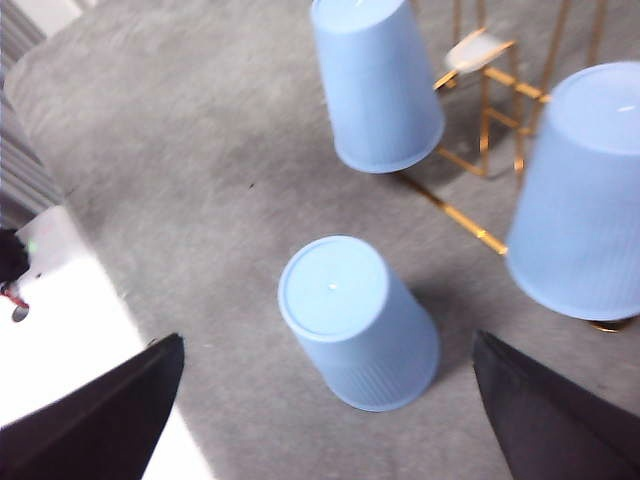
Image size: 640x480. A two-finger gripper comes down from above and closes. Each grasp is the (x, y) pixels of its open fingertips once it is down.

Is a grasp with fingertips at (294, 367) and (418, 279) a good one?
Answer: Yes

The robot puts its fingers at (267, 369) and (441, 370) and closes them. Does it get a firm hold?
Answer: No

